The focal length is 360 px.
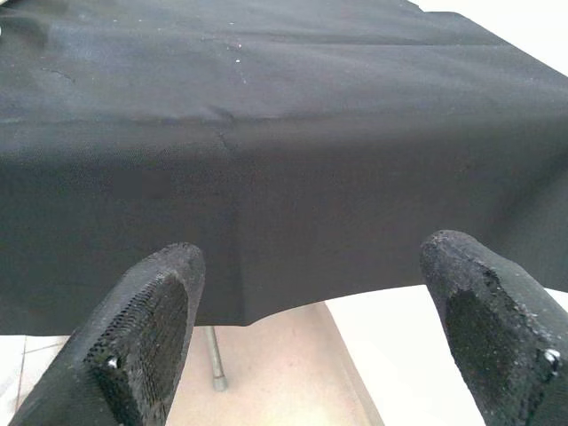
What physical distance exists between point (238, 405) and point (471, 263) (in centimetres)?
88.0

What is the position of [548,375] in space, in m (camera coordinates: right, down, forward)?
(0.041, 0.026, 0.056)

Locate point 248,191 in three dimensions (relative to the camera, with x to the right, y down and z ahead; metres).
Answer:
(-0.023, -0.012, 0.226)

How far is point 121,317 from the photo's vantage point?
0.07m

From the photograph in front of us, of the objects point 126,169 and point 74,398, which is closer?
point 74,398

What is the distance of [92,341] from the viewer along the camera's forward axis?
0.06 metres

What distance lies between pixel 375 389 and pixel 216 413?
0.36m

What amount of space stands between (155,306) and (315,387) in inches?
36.22

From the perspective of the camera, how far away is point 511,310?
0.06 metres

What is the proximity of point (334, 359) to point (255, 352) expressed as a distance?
209 millimetres

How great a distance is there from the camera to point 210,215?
0.757 ft

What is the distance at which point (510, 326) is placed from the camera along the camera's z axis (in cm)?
6.4

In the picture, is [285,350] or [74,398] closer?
[74,398]

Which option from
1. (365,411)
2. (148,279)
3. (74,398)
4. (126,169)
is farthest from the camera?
(365,411)

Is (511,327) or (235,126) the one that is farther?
(235,126)

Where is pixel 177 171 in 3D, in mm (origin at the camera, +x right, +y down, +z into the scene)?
(-61, -22, 203)

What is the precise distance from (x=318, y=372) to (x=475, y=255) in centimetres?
92.5

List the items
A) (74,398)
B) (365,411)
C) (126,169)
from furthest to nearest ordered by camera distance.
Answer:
(365,411) → (126,169) → (74,398)

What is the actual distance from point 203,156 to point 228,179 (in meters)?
0.02

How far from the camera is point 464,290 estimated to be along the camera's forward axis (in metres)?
0.08

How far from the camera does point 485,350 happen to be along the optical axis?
71 millimetres

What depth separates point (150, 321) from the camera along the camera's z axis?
0.07 meters

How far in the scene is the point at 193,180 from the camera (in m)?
0.21
